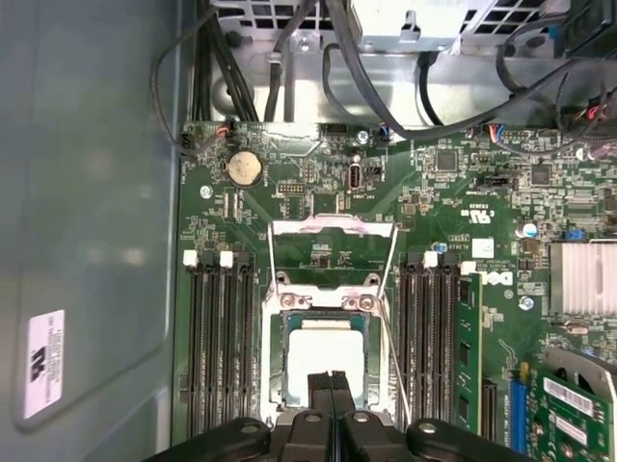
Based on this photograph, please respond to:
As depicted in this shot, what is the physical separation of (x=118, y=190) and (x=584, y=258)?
0.251 metres

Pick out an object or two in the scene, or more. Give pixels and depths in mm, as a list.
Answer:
- cpu (326, 351): 220 mm
- motherboard (318, 192): 232 mm

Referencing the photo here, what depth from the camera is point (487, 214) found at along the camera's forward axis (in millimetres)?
232

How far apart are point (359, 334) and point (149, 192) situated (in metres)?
0.138

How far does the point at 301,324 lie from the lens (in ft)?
0.731

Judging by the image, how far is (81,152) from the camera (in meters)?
0.136

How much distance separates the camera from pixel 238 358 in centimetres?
22.6

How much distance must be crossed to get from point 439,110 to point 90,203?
0.210 metres

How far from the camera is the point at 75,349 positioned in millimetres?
135

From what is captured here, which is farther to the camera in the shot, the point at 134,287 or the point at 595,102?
the point at 595,102

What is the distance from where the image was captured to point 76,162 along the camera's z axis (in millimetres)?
133

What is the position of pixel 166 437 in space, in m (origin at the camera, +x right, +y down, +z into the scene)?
(-0.083, 0.120, 0.224)

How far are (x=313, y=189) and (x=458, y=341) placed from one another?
0.401ft

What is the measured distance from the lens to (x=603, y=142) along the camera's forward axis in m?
0.231

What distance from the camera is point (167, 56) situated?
0.688 feet

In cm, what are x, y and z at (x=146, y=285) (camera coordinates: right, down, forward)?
(-8.2, 2.6, 19.4)

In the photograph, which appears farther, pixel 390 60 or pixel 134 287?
pixel 390 60
